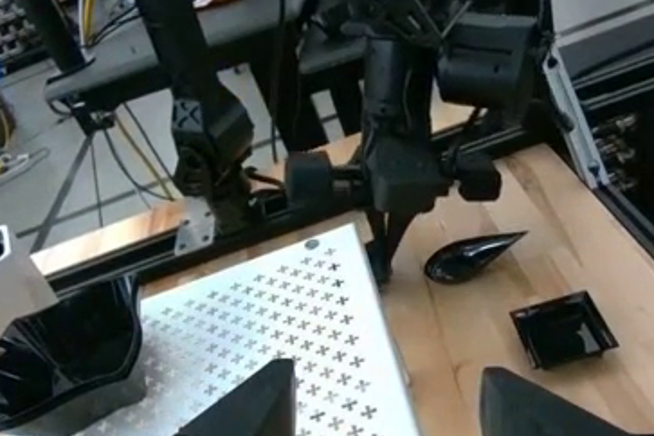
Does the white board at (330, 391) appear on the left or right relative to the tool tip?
left
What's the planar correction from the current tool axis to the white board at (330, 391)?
14 millimeters left, 86 millimeters down
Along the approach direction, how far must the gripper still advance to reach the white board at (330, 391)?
approximately 148 millimeters
